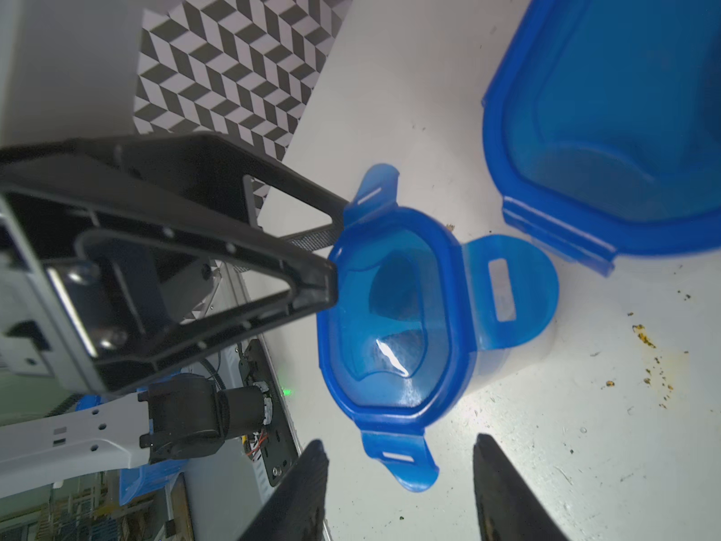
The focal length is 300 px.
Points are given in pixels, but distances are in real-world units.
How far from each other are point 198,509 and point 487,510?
70.9 cm

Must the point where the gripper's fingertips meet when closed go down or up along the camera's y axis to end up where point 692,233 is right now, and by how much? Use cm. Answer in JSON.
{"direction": "up", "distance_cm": 6.2}

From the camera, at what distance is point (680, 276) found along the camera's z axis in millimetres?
157

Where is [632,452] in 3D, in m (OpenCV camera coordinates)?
(0.158, 0.099, 0.161)

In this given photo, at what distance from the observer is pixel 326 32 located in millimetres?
447

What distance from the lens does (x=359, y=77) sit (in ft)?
1.239

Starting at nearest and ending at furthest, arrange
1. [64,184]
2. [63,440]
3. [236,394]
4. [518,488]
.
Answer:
[518,488], [64,184], [63,440], [236,394]

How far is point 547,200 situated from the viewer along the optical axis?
3.22 inches

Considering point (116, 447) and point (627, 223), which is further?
point (116, 447)

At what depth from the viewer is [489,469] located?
0.239 ft

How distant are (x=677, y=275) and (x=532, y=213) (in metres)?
0.150

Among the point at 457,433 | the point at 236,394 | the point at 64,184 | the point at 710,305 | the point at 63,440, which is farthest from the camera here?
the point at 236,394

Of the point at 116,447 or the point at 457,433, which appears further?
the point at 116,447

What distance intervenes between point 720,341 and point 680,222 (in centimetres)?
15.1

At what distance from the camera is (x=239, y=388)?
1.378 ft

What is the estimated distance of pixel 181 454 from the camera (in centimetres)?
36.4

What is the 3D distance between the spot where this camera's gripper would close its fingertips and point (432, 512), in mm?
209

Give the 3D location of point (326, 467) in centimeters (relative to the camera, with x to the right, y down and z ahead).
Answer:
(-1.0, 5.6, 9.0)

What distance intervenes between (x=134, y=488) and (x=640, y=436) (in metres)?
0.841

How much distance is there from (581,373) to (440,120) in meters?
0.228

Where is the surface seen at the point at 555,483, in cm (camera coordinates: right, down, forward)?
(12.8, 13.1, 18.5)

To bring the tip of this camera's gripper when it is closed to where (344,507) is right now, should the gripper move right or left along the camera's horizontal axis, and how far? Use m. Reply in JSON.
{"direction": "left", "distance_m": 0.024}

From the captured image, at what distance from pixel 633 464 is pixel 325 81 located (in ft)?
1.584

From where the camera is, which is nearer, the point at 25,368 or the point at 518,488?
the point at 518,488

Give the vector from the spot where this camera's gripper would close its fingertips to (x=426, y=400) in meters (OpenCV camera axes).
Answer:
(0.018, -0.009, 0.017)

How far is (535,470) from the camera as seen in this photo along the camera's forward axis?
0.637 feet

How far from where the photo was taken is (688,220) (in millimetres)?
60
